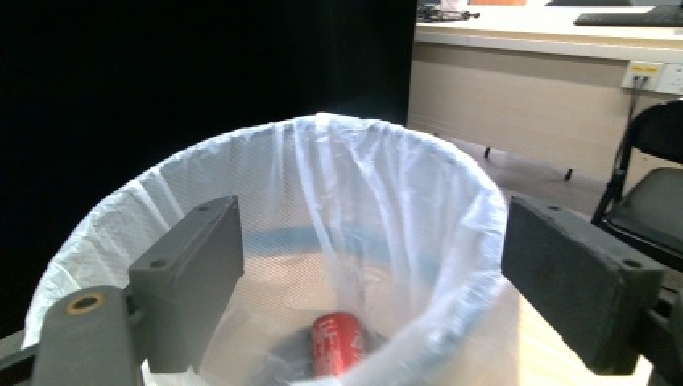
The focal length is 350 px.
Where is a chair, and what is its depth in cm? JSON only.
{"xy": [653, 193], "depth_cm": 94.5}
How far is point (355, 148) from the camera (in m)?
0.277
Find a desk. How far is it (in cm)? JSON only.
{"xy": [546, 73], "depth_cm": 131.3}
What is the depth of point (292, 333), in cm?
38.7
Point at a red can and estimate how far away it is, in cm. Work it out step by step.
Position in the image: (337, 343)
Opposite edges: (311, 346), (366, 342)
Span in the image = √((366 − 311)² + (346 − 342)²) = 55 px
Physical span ≈ 5.8 cm
Distance = focal length × physical span ÷ span in the image = 350 × 5.8 ÷ 55 = 36.9 cm
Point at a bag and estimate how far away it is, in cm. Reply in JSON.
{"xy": [347, 209], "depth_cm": 31.1}
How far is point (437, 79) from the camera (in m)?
1.637
